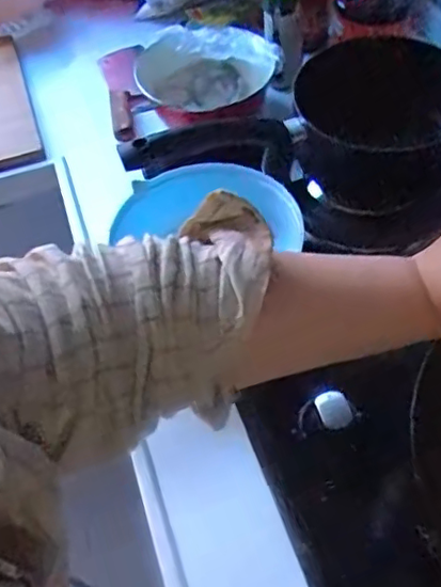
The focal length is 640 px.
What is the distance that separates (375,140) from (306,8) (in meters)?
0.26

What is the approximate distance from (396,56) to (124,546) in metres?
0.56

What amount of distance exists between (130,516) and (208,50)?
606mm

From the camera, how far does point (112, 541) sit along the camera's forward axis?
503 millimetres

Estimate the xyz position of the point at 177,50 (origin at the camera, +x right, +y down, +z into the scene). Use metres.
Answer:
(-0.058, -0.332, 0.863)

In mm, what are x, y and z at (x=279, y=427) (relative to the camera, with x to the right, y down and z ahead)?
(54, 121, 587)

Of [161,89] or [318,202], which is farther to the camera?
[161,89]

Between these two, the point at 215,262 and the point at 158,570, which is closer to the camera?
the point at 215,262

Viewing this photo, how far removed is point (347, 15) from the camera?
0.86 m

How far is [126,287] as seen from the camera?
32.8 cm

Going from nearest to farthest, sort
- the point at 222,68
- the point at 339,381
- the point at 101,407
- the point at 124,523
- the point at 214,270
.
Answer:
1. the point at 101,407
2. the point at 214,270
3. the point at 124,523
4. the point at 339,381
5. the point at 222,68

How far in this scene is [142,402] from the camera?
33.1 cm

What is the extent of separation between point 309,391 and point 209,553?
0.540 ft

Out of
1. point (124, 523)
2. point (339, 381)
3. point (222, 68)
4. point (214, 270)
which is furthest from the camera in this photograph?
point (222, 68)

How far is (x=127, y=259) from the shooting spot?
335 millimetres

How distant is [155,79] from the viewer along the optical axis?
2.860ft

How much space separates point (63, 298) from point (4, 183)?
0.58 m

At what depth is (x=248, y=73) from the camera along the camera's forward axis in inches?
33.08

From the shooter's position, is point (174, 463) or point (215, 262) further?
point (174, 463)

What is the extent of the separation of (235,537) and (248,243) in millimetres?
330

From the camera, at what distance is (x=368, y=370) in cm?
57.0

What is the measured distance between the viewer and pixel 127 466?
500 mm

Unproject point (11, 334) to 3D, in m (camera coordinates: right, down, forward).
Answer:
(-0.088, 0.017, 0.273)
